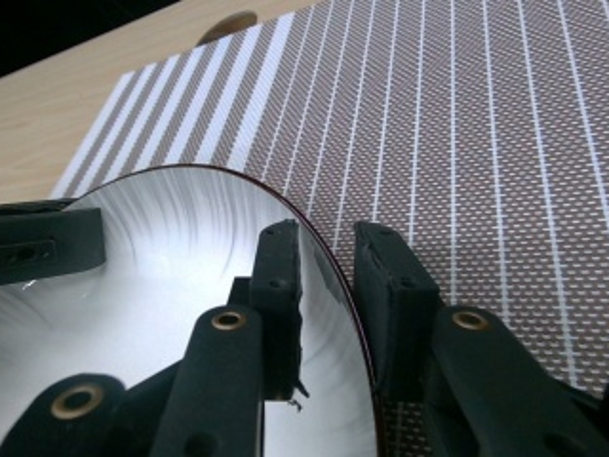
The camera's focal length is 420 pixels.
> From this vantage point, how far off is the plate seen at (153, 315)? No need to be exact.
6 inches
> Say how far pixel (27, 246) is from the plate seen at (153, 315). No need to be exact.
2 inches
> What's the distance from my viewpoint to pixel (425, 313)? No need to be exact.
3 inches
